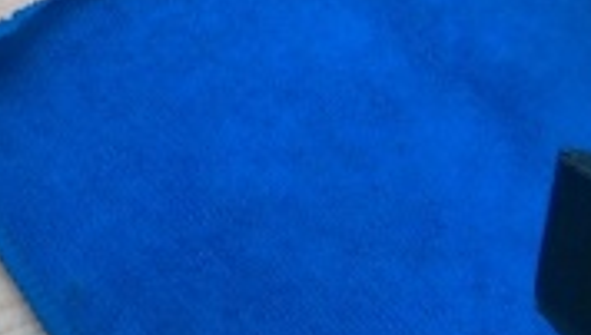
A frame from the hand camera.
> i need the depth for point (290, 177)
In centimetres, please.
19.8 centimeters
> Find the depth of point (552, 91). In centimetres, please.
24.1 centimeters
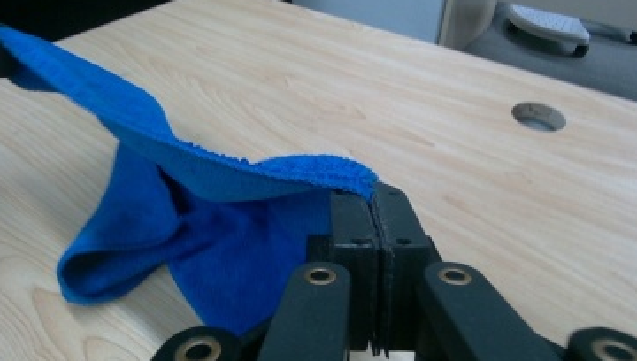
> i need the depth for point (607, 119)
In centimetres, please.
36.3 centimeters
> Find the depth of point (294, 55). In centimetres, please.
47.1 centimeters
